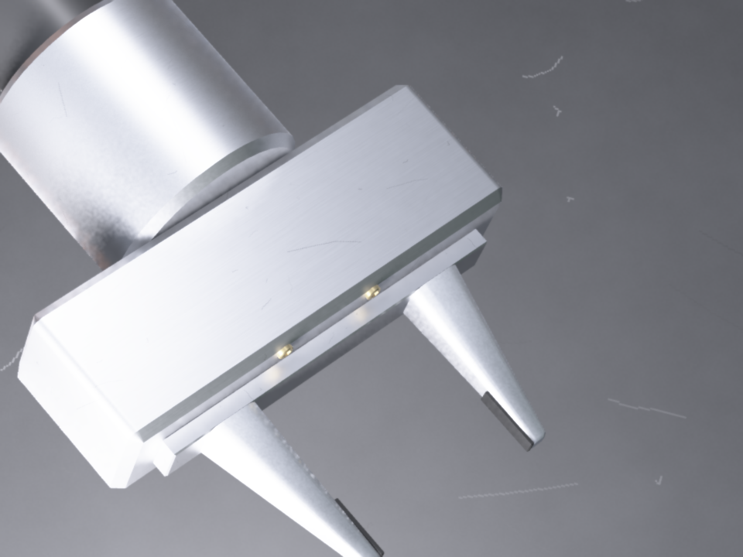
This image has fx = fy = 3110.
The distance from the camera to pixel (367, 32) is 1.227 meters.
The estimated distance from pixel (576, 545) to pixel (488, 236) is 0.131 meters.
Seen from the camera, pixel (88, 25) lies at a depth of 0.891 meters.
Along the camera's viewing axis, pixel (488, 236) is 1.183 meters out.
